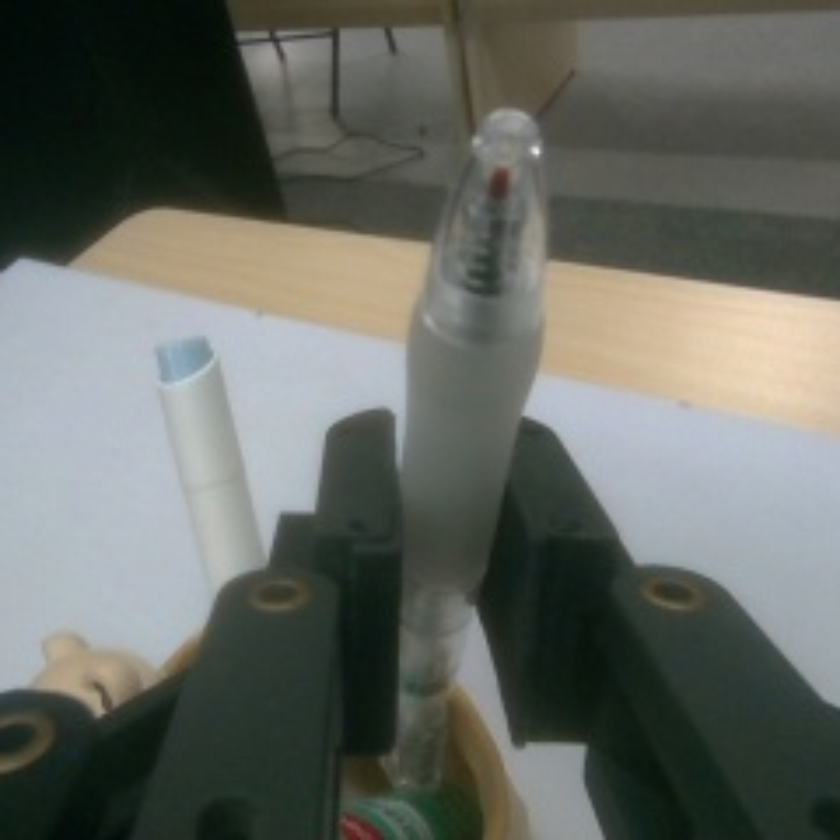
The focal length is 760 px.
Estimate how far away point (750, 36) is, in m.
1.903
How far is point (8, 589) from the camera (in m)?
0.282
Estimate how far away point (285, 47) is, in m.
2.504
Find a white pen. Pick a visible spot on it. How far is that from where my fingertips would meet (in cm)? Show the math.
Where the fingertips would meet: pixel (426, 479), depth ≈ 11.2 cm
White pen: pixel (208, 460), depth ≈ 14.2 cm
Ahead = object depth − fingertip depth = 14.2 − 11.2 = 3.0 cm
Right of the fingertips ≈ -3.8 cm
Down from the fingertips ≈ -0.1 cm
Total distance = √(ahead² + right² + down²) = √(3.0² + (-3.8)² + (-0.1)²) = 4.8 cm
